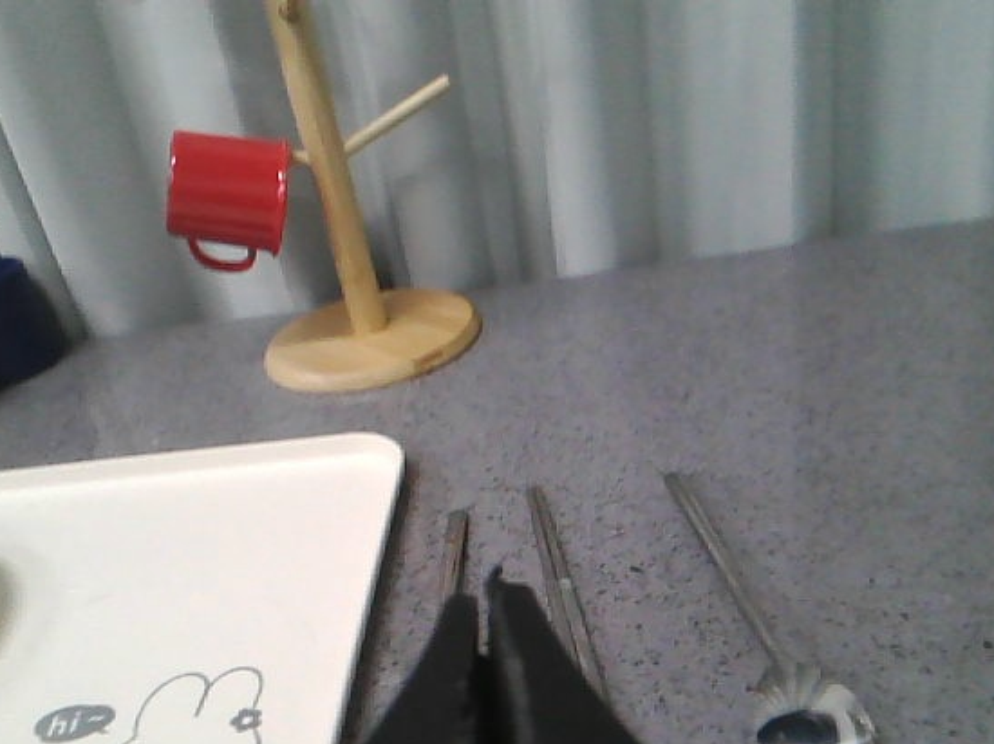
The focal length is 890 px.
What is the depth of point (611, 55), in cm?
60.2
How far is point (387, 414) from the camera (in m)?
0.526
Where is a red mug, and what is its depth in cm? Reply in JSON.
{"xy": [228, 179], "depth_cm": 51.6}
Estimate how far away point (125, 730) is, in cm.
33.9
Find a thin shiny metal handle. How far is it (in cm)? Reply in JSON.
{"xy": [678, 486], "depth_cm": 41.2}
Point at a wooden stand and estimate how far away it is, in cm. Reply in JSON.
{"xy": [376, 338], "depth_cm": 59.6}
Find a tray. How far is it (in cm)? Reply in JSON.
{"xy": [143, 699], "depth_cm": 35.0}
